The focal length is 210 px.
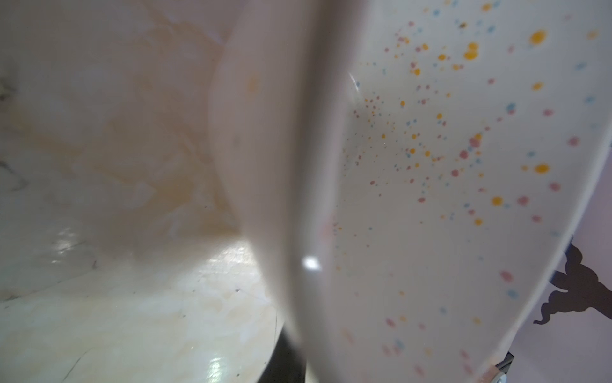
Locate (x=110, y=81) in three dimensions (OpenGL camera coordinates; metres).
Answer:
(-0.070, 0.033, -0.074)

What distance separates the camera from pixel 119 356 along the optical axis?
0.098 metres

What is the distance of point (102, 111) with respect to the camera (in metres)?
0.075

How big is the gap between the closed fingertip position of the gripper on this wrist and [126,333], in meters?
0.084

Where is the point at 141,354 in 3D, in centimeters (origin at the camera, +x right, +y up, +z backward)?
(-8.1, -7.7, -10.3)

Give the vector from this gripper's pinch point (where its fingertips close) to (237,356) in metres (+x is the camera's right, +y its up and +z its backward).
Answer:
(-0.043, -0.049, -0.037)

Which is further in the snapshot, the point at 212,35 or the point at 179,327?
the point at 179,327

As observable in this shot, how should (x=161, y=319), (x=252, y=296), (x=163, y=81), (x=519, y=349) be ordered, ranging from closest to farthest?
1. (x=163, y=81)
2. (x=161, y=319)
3. (x=252, y=296)
4. (x=519, y=349)

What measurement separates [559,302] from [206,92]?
845mm

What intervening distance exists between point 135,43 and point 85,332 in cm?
11.0

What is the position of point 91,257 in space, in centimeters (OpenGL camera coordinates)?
(-8.6, -2.8, -8.4)

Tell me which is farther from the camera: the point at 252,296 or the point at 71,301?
the point at 252,296

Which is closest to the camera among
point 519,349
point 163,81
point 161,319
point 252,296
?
point 163,81

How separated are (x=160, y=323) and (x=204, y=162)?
0.252ft

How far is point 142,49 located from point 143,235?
6.8cm

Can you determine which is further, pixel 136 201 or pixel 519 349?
pixel 519 349

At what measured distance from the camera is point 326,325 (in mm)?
74

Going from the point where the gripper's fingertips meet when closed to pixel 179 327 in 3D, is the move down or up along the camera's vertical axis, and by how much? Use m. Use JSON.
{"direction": "down", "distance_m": 0.018}

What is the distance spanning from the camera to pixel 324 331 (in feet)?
0.235

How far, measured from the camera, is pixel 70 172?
0.247 ft

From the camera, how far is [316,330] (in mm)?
78

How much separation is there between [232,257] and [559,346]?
32.51 inches

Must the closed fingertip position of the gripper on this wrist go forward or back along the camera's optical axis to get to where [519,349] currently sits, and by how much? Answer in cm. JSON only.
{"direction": "forward", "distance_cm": 46.8}

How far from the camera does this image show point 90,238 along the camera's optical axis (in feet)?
0.270

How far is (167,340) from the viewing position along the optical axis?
107mm

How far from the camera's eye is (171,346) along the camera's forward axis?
0.357 ft
